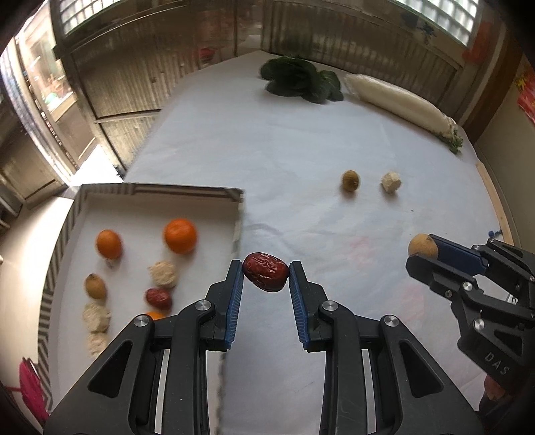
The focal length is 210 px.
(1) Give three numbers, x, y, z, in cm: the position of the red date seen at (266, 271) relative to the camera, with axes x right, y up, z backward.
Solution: [0.1, -2.9, -11.2]
